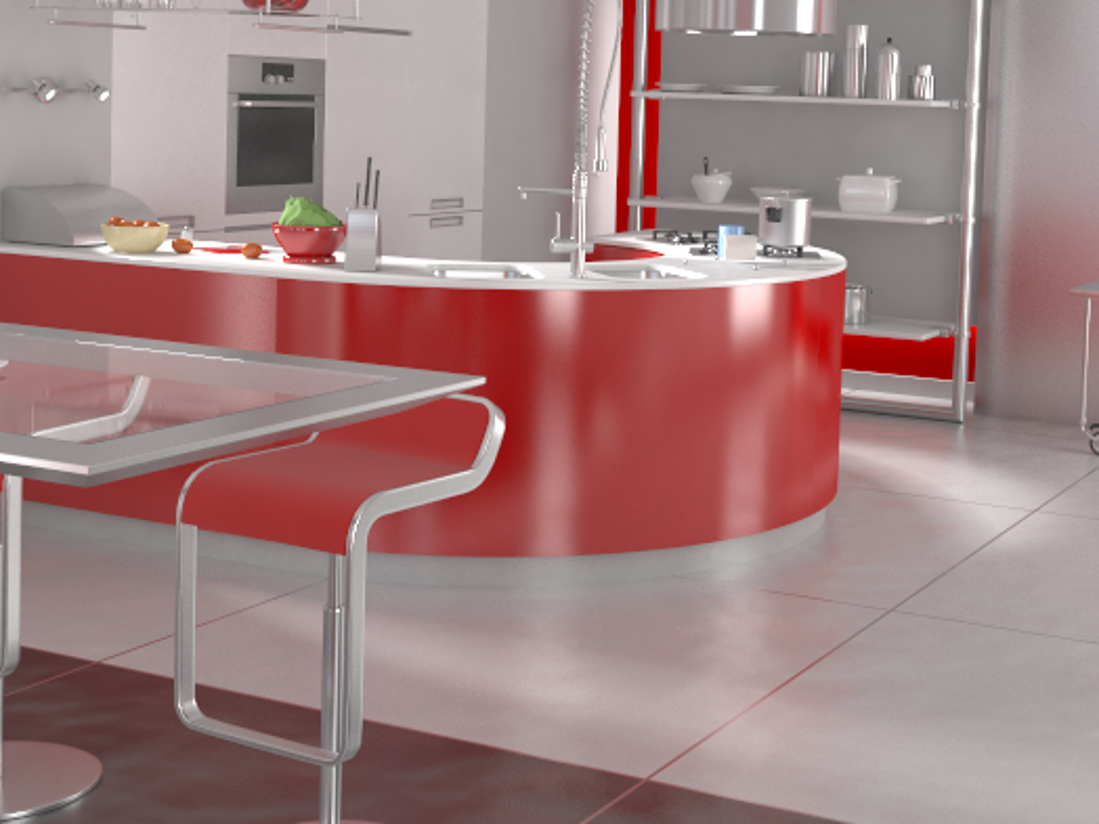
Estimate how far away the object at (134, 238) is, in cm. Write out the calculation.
Endpoints: (102, 232), (167, 237)
True span ≈ 20.3 cm
Apparent span = √((167 - 102)² + (237 - 232)²) = 65 px
Focal length ≈ 1860 px
Distance = focal length × true span / apparent span = 1860 × 20.3 / 65 = 580.9 cm
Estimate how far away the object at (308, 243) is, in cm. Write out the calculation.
Endpoints: (270, 227), (346, 228)
True span ≈ 22.9 cm
Apparent span = √((346 - 270)² + (228 - 227)²) = 76 px
Distance = focal length × true span / apparent span = 1860 × 22.9 / 76 = 560.4 cm
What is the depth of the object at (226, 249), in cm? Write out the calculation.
Endpoints: (192, 249), (268, 250)
True span ≈ 23.9 cm
Apparent span = √((268 - 192)² + (250 - 249)²) = 76 px
Distance = focal length × true span / apparent span = 1860 × 23.9 / 76 = 584.9 cm
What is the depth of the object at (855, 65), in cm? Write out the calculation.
Endpoints: (856, 23), (854, 99)
True span ≈ 34.3 cm
Apparent span = √((856 - 854)² + (99 - 23)²) = 76 px
Distance = focal length × true span / apparent span = 1860 × 34.3 / 76 = 839.4 cm
